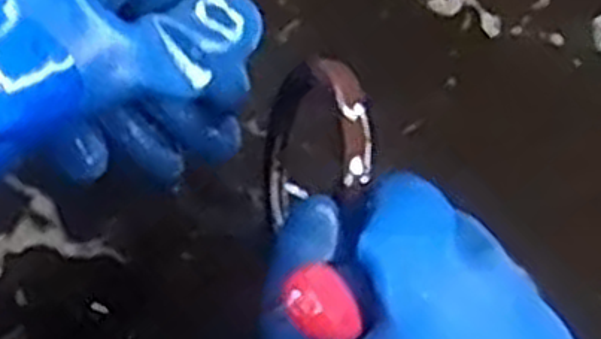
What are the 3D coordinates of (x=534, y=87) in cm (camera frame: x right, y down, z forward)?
(11.5, -4.0, 51.8)

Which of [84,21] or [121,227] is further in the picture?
[121,227]

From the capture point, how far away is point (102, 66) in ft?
1.196

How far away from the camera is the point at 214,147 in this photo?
448 millimetres

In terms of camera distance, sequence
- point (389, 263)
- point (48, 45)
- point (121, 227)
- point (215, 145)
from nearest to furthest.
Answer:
point (389, 263) < point (48, 45) < point (215, 145) < point (121, 227)

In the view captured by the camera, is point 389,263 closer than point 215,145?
Yes

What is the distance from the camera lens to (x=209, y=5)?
1.366 feet

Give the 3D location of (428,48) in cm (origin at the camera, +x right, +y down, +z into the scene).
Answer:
(6.3, -6.0, 52.3)

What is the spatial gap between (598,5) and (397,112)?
4.72 inches

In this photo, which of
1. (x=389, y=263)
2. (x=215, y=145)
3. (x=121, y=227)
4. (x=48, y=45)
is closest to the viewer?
(x=389, y=263)

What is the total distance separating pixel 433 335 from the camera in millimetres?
306

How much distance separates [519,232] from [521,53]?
0.092 m

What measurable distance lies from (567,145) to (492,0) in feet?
0.271

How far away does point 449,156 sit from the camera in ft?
1.671

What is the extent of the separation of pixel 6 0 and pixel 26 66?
22mm

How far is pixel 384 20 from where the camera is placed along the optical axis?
526 mm

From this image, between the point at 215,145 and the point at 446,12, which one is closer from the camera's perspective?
the point at 215,145

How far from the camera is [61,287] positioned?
48.7 cm

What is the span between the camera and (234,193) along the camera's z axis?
1.624 feet

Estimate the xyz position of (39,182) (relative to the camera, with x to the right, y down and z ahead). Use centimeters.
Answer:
(-12.3, 0.6, 50.4)

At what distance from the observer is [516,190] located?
502mm

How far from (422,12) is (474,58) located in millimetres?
35

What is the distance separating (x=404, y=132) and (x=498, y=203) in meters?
0.057
